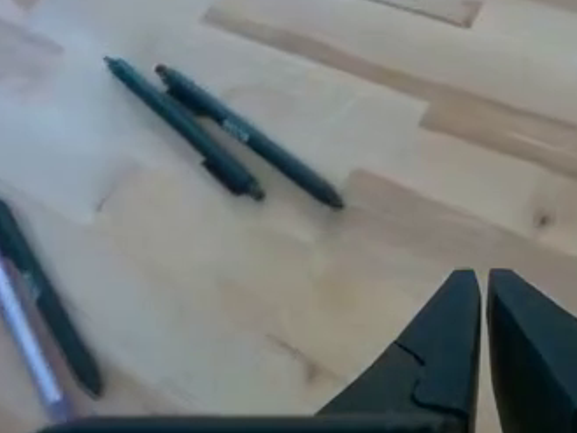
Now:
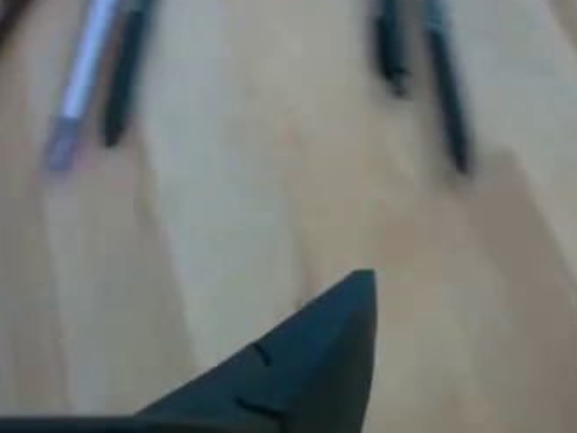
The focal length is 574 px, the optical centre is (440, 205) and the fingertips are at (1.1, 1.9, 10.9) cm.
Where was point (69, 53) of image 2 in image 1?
[20, 362]
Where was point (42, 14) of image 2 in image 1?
out of view
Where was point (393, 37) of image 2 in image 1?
[225, 165]
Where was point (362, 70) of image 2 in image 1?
[221, 201]
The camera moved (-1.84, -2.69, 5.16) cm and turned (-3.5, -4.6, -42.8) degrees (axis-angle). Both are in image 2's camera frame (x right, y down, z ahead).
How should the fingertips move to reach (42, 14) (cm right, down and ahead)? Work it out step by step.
Match in image 1: out of view, so can't triangulate
Depth by eye ≈ 25.4 cm
Right of the camera ≈ -17.9 cm
Down from the camera ≈ -8.6 cm
From the fingertips = (right, down, depth) - fingertips = (-17.9, -8.6, 25.4) - (1.1, 1.9, 10.9) = (-19.0, -10.5, 14.5) cm
If I closed now, would that point be between the fingertips? no
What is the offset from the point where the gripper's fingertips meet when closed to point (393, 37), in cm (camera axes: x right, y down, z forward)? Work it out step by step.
Match in image 1: (225, 165)
Lens distortion: small
With the camera's turn undone = (225, 165) rotated by (3.5, 4.6, 42.8) degrees = (365, 16)
Shift in x = 365 - 393 = -28 px
Pixels from centre = 365 - 440 = -75 px
Depth = (focal length * move right - pixels from centre * move ahead) / shift = (574 * (-1.84) - (-75) * 5.16) / (-28) = (-1056.16 - (-387)) / (-28) = -669.16 / (-28) = 23.9 cm
Right of the camera = (x - centre x) * depth / focal length = (393 - 440) * 23.9 / 574 = -2.0 cm
Down from the camera = (y - centre y) * depth / focal length = (37 - 205) * 23.9 / 574 = -7.0 cm
From the fingertips = (right, down, depth) - fingertips = (-2.0, -7.0, 23.9) - (1.1, 1.9, 10.9) = (-3.1, -8.9, 13.0) cm
If I closed now, would that point be between the fingertips? no
